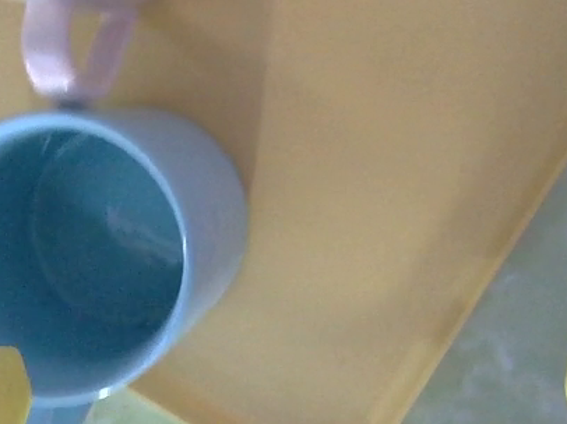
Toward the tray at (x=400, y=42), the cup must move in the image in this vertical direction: up.
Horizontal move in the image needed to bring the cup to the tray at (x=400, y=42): right.
